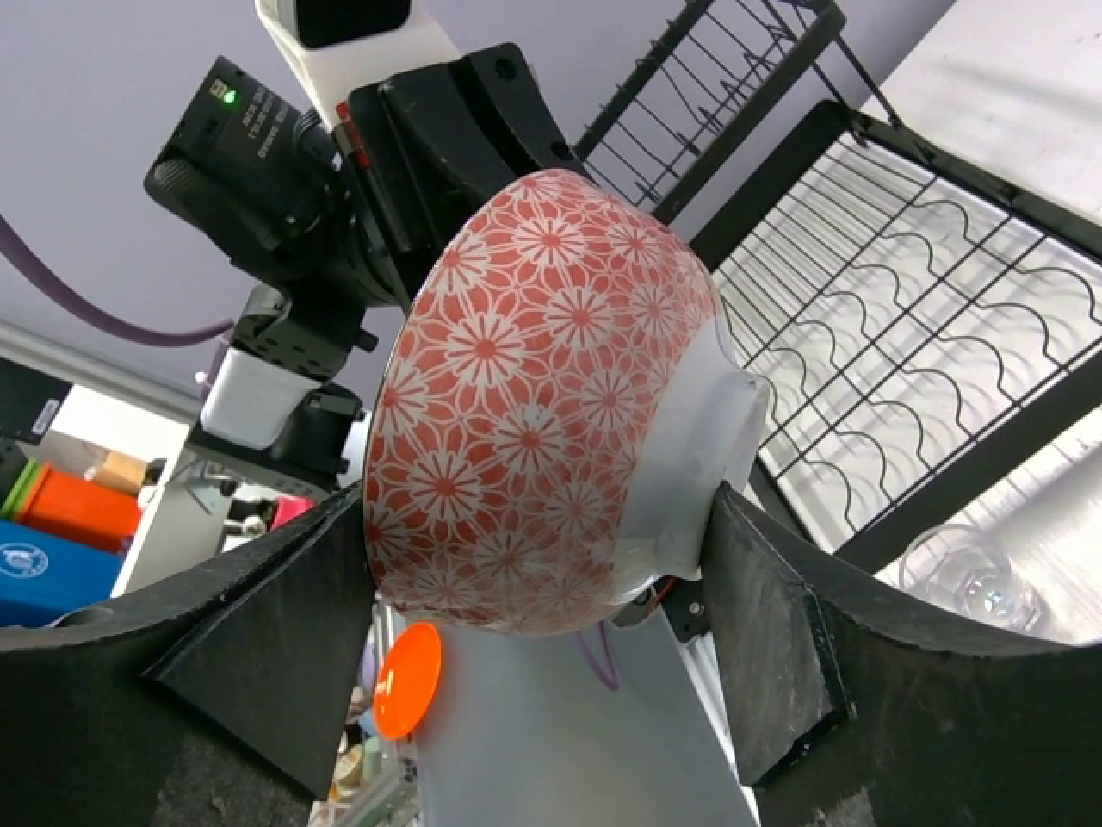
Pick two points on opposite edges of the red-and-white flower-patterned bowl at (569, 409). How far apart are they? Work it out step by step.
True span: about 6.8 cm
Edge pixels: (397, 343), (706, 514)
Apparent span = sqrt((706 - 397)^2 + (514 - 343)^2) = 353 px
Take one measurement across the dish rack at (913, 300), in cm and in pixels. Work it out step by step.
True span: about 45.8 cm
Edge pixels: (614, 100), (1035, 452)
Apparent span = sqrt((1035 - 614)^2 + (452 - 100)^2) = 549 px
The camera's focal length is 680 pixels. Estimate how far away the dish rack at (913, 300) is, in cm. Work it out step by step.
Depth = focal length * true span / apparent span = 680 * 45.8 / 549 = 56.7 cm
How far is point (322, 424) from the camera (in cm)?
58.2
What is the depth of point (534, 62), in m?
0.664
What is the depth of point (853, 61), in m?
0.604
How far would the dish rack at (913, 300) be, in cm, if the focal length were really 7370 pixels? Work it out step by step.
Depth = focal length * true span / apparent span = 7370 * 45.8 / 549 = 614.8 cm
